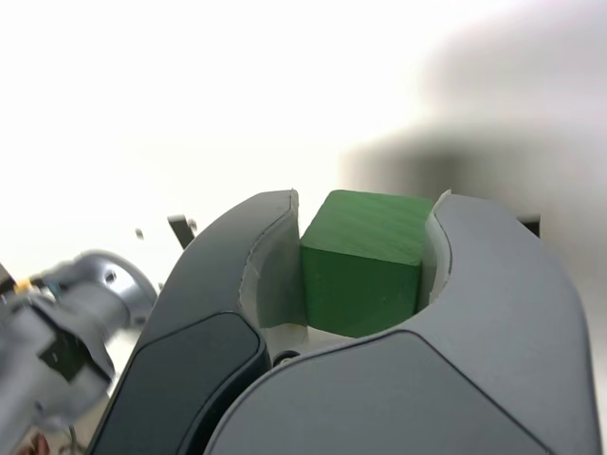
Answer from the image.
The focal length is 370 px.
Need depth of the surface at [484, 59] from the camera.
20.3 centimetres.
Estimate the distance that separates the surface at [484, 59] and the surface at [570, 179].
About 9.2 centimetres.
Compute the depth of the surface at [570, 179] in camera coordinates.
It's about 22.3 centimetres away.
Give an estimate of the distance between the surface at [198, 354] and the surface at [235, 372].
Somewhere around 0.8 centimetres.
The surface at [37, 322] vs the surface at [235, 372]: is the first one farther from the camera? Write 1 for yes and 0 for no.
1
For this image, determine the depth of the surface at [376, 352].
The camera is 6.0 centimetres from the surface at [376, 352].
